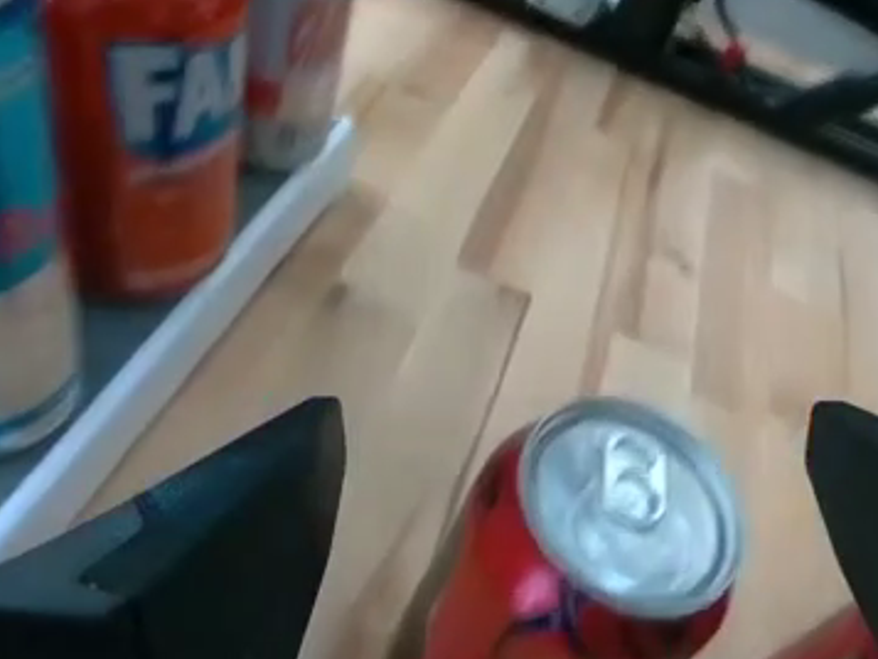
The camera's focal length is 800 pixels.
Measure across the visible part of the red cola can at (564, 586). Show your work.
True size ≈ 6.0 cm
Endpoints: (452, 528), (692, 653)
Size in pixels = sqrt((692 - 452)^2 + (653 - 528)^2) = 271 px
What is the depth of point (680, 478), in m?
0.187
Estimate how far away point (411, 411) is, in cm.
32.6
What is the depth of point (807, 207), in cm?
55.0
